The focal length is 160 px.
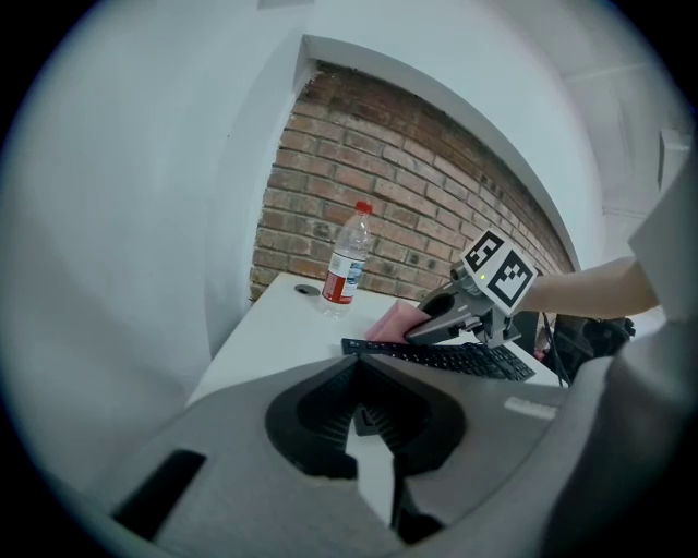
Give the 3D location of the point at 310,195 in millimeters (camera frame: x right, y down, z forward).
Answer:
(-124, -230, 431)

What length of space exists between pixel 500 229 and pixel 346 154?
72.6 centimetres

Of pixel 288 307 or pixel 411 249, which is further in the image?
pixel 411 249

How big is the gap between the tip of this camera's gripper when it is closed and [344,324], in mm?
206

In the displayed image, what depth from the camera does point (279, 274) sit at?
0.46m

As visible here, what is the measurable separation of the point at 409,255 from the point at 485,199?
1.423 feet

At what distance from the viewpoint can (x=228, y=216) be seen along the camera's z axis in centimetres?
30.0

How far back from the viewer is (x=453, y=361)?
0.749ft

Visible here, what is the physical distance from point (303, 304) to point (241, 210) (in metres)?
0.28

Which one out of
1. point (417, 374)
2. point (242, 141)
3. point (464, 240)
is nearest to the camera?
point (417, 374)

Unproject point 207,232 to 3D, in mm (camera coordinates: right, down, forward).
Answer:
(-282, -84, 250)

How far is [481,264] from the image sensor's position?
168 mm

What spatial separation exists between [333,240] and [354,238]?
0.21 metres

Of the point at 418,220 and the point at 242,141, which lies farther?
the point at 418,220

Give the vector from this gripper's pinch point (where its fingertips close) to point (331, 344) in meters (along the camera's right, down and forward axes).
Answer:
(-0.043, 0.053, 0.131)

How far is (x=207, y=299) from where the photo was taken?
288 millimetres

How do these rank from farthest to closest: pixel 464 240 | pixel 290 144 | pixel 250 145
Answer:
pixel 464 240 → pixel 290 144 → pixel 250 145

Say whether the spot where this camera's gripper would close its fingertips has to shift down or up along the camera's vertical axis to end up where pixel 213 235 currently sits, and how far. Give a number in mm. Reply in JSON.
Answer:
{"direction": "up", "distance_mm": 136}

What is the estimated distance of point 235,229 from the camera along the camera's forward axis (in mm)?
340

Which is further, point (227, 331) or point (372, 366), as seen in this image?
point (227, 331)

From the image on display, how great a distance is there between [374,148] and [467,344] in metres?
0.57

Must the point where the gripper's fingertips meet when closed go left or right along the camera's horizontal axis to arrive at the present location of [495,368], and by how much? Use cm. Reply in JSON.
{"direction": "right", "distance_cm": 25.6}

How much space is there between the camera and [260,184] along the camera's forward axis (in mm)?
378

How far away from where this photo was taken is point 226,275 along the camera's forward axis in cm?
34.8

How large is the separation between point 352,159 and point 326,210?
17.3cm

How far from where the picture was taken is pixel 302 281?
1.491ft

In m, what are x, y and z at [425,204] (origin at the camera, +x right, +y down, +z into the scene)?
(0.242, -0.242, 0.500)
